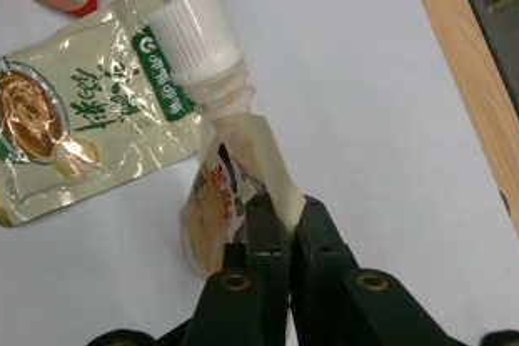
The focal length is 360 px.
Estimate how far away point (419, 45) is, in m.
0.354
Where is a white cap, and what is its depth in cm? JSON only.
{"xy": [187, 24], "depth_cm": 8.3}
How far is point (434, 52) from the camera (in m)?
0.357
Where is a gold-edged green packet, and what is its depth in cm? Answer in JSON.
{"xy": [72, 111], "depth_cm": 25.0}
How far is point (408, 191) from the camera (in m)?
0.321
